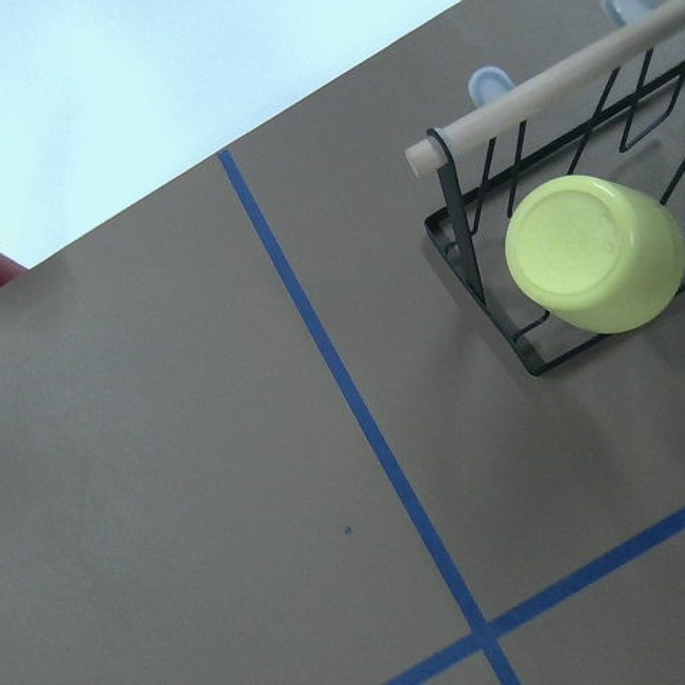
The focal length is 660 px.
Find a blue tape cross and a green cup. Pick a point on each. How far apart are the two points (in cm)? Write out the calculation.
Blue tape cross: at (481, 635), depth ≈ 39.1 cm
Green cup: at (595, 250), depth ≈ 28.3 cm
Difference across the image ≈ 21.5 cm
Depth difference = 39.1 - 28.3 = 10.8 cm
Straight-line distance = √(difference across the image² + depth difference²) = √(21.5² + 10.8²) = 24.1 cm
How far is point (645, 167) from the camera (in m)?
0.452
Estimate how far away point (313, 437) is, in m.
0.450
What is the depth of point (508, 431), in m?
0.422
